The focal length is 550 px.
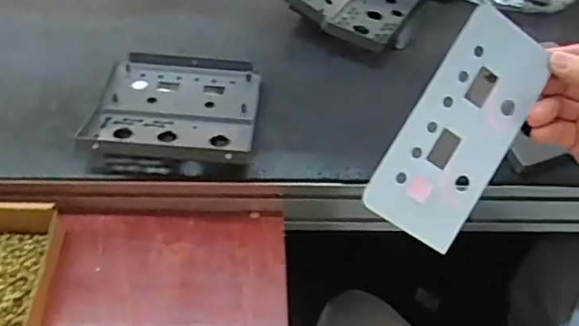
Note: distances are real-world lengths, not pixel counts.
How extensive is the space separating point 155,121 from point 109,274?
0.498 feet

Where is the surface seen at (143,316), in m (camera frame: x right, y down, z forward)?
(-0.126, 0.132, 0.483)

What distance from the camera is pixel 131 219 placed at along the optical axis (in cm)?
53.1

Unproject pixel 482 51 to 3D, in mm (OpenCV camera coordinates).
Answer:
(127, -73, 363)

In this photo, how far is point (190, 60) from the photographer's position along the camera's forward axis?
602mm

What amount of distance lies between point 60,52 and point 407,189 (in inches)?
17.36

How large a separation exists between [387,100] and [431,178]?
0.729 ft

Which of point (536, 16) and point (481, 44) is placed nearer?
point (481, 44)

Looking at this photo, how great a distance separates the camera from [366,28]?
0.64 meters

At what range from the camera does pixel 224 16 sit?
27.85 inches

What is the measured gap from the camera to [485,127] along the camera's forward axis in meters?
0.37

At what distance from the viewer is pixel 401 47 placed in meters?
0.64

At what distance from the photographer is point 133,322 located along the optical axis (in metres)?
0.48

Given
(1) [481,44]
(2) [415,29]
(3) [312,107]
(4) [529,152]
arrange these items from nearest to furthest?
(1) [481,44]
(4) [529,152]
(3) [312,107]
(2) [415,29]

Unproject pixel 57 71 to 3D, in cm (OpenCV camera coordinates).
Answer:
(-25.2, -9.9, 59.5)

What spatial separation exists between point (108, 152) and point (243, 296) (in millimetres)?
184

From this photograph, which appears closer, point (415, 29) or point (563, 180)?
point (563, 180)

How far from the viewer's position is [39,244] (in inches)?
19.97

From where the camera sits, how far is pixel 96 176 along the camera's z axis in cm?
51.3

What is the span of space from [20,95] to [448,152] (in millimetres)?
435

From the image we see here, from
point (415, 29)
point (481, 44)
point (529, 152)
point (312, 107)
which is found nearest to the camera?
point (481, 44)

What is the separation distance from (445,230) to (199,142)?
252 mm

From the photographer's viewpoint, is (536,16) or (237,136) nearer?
(237,136)
